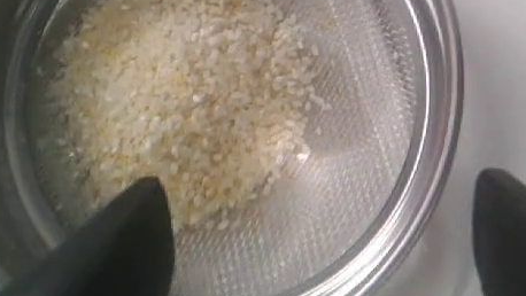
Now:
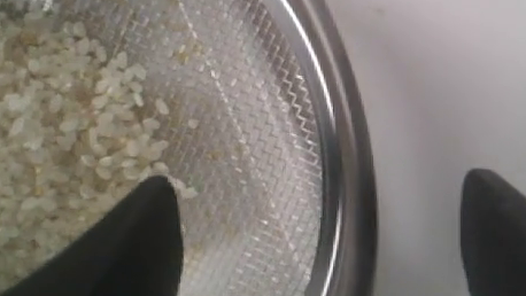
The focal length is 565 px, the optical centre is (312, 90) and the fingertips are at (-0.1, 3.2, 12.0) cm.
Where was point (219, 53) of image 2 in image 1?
[350, 28]
